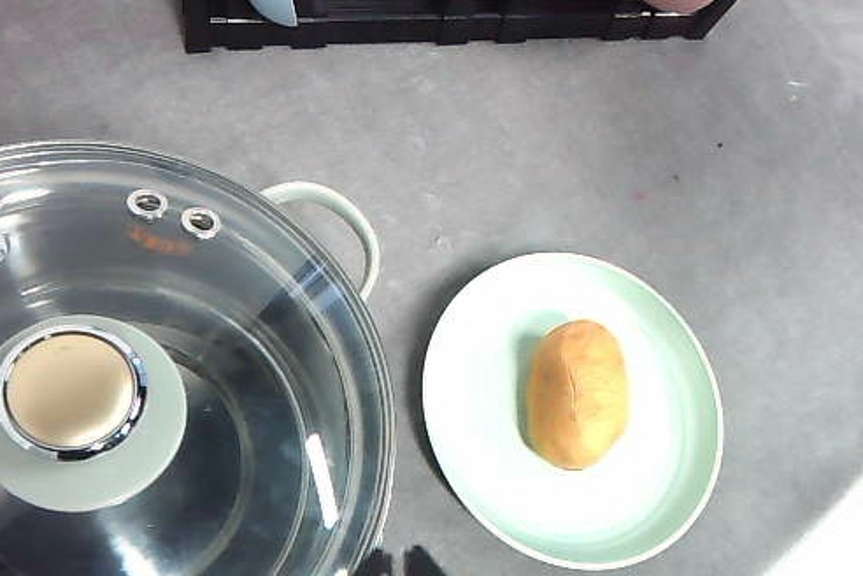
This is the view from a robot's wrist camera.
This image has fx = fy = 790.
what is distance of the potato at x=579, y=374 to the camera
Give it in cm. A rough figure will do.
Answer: Somewhere near 47 cm.
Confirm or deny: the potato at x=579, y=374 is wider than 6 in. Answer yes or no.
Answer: no
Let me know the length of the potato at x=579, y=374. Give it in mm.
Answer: I'd put the potato at x=579, y=374 at 90 mm.
